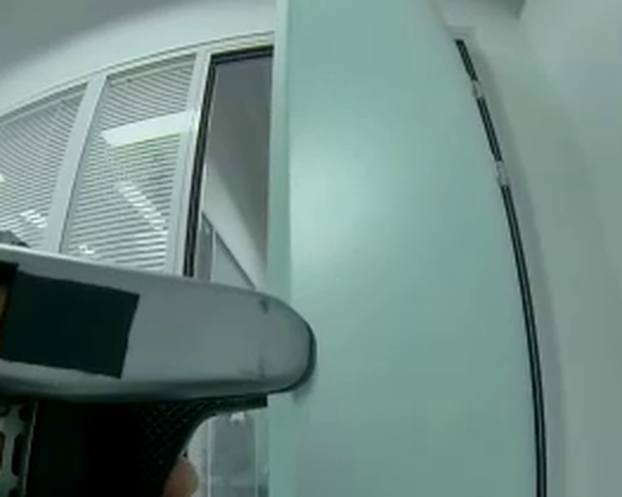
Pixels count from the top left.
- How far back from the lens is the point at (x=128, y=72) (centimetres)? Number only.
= 116.5
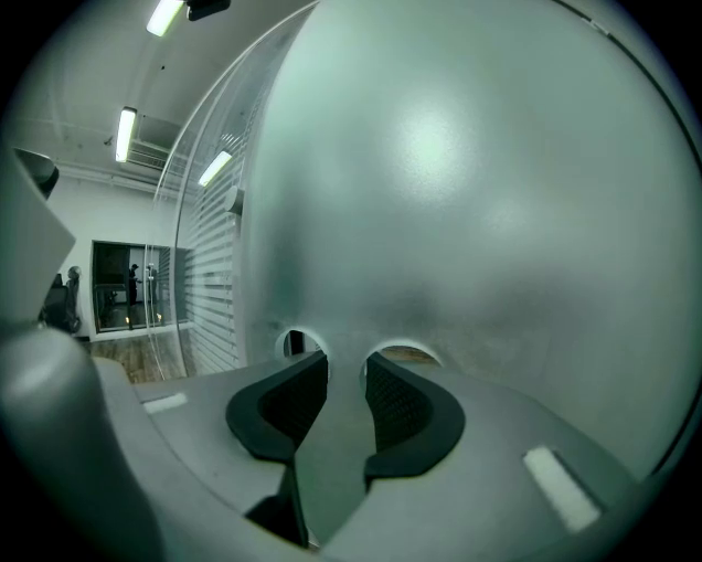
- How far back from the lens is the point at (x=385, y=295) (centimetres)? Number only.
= 10.4
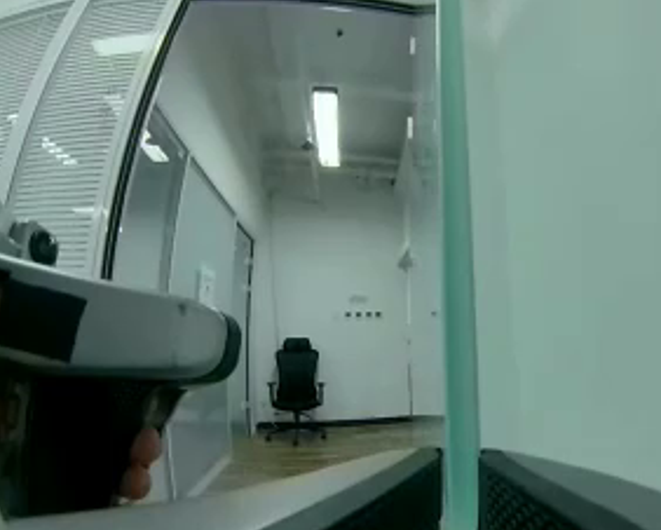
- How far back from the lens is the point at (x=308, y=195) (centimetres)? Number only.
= 418.3
